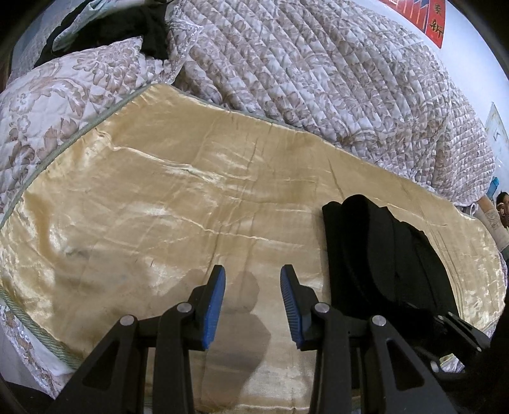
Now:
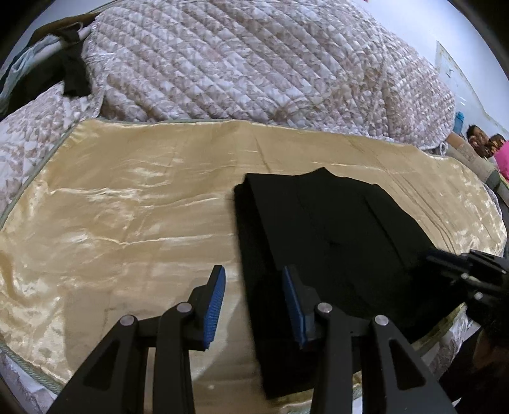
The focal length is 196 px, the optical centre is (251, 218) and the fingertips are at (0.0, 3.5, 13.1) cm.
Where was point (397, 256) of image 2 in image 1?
[432, 299]
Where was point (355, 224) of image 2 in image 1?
[407, 265]
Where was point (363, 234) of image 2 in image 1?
[411, 274]
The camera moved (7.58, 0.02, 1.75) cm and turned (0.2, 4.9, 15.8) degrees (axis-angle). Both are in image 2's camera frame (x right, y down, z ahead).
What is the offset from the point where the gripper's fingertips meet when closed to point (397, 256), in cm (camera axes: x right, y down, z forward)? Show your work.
In image 1: (432, 299)
Lens distortion: too large to triangulate
Estimated depth ~ 13.8 cm
Right of the camera ~ 13.1 cm
Down from the camera ~ 3.5 cm
Offset = (right, down, depth) - fingertips = (13.1, 3.5, 13.8) - (0.0, 3.5, 13.1) = (13.1, 0.0, 0.7) cm
Would closing now pinch that exact spot? no
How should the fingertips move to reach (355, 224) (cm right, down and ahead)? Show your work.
In image 1: (407, 265)
Lens distortion: too large to triangulate
Estimated depth ~ 16.3 cm
Right of the camera ~ 9.6 cm
Down from the camera ~ 0.6 cm
Offset = (right, down, depth) - fingertips = (9.6, 0.6, 16.3) - (0.0, 3.5, 13.1) = (9.6, -2.9, 3.2) cm
Would closing now pinch that exact spot? no
